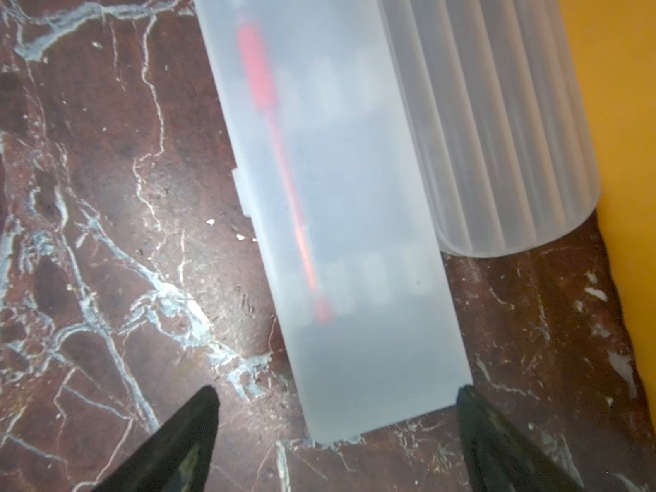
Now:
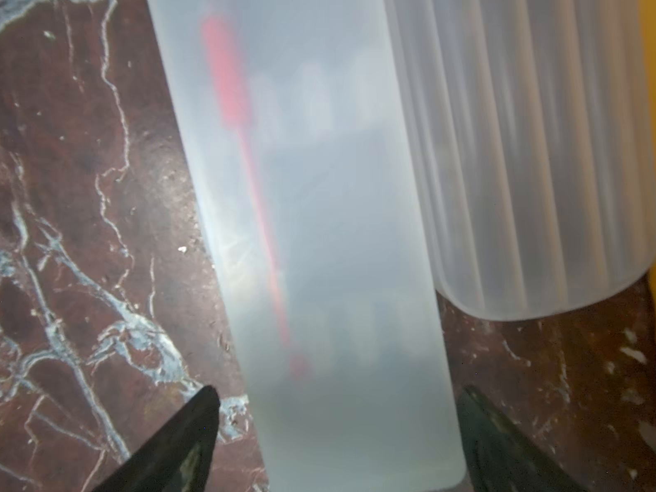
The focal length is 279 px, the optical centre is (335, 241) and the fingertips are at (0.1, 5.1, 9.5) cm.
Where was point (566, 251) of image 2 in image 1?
[531, 201]
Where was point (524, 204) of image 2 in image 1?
[495, 168]
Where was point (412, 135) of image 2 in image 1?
[404, 119]
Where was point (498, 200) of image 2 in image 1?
[475, 166]
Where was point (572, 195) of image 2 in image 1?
[531, 159]
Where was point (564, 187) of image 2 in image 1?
[524, 153]
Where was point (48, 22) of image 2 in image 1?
[96, 35]
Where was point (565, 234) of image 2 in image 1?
[529, 188]
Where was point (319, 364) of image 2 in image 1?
[341, 308]
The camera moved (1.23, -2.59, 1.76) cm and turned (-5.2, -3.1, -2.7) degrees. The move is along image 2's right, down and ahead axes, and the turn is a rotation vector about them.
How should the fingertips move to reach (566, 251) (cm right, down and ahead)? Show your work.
Match in image 1: (531, 201)
Lens distortion: small
Corrected for the turn = (531, 201) rotated by (5.2, 3.1, 2.7) degrees = (560, 183)
Shift in y = 183 - 251 = -68 px
Pixels from centre = 183 - 241 = -58 px
Depth = (focal length × move down - pixels from centre × move ahead) / shift = (279 × (-2.59) - (-58) × 1.76) / (-68) = (-722.61 - (-102.08)) / (-68) = -620.53 / (-68) = 9.1 cm
Right of the camera = (x - centre x) × depth / focal length = (566 - 335) × 9.1 / 279 = 7.5 cm
Down from the camera = (y - centre y) × depth / focal length = (251 - 241) × 9.1 / 279 = 0.3 cm
From the fingertips = (right, down, depth) - fingertips = (7.5, 0.3, 9.1) - (0.1, 5.1, 9.5) = (7.4, -4.8, -0.4) cm
Is that point where the fingertips would close? no
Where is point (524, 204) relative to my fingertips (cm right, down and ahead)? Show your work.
Match in image 1: (495, 168)
Lens distortion: small
Corrected for the turn = (495, 168) rotated by (5.2, 3.1, 2.7) degrees = (525, 146)
Shift in y = 146 - 204 = -58 px
Pixels from centre = 146 - 241 = -95 px
Depth = (focal length × move down - pixels from centre × move ahead) / shift = (279 × (-2.59) - (-95) × 1.76) / (-58) = (-722.61 - (-167.2)) / (-58) = -555.41 / (-58) = 9.6 cm
Right of the camera = (x - centre x) × depth / focal length = (524 - 335) × 9.6 / 279 = 6.5 cm
Down from the camera = (y - centre y) × depth / focal length = (204 - 241) × 9.6 / 279 = -1.3 cm
From the fingertips = (right, down, depth) - fingertips = (6.5, -1.3, 9.6) - (0.1, 5.1, 9.5) = (6.4, -6.4, 0.1) cm
Is that point where the fingertips would close? no
